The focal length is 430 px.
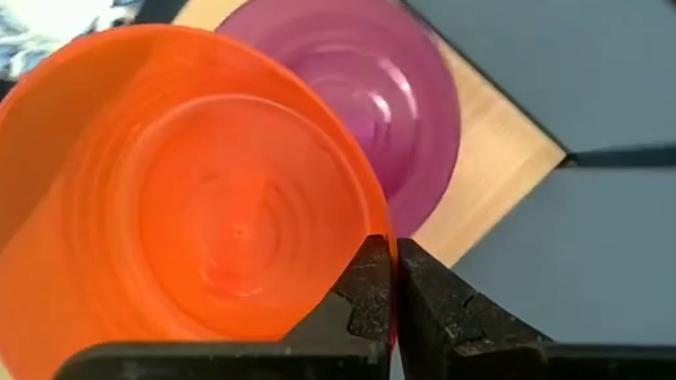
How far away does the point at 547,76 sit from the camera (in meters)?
0.233

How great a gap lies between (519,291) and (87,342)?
0.705 ft

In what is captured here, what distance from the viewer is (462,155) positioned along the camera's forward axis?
0.207m

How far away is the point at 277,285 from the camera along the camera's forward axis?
0.143m

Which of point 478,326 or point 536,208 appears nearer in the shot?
point 478,326

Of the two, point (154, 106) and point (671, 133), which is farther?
point (671, 133)

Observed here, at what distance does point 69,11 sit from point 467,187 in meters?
0.282

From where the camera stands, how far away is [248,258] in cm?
14.4

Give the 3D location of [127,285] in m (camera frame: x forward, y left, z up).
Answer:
(0.144, 0.070, -0.032)

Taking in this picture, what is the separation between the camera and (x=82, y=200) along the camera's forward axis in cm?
13.8

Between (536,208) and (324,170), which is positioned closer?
(324,170)

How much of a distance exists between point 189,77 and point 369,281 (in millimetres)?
88

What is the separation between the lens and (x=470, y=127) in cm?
20.5

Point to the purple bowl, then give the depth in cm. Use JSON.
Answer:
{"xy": [385, 93], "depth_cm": 20.2}

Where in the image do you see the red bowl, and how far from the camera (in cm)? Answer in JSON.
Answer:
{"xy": [175, 193], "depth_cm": 14.5}

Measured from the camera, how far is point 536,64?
0.765 ft

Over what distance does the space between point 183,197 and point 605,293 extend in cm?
23.0

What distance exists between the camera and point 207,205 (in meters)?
0.145

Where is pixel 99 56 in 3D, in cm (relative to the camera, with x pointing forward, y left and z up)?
(11.6, 6.5, 3.6)
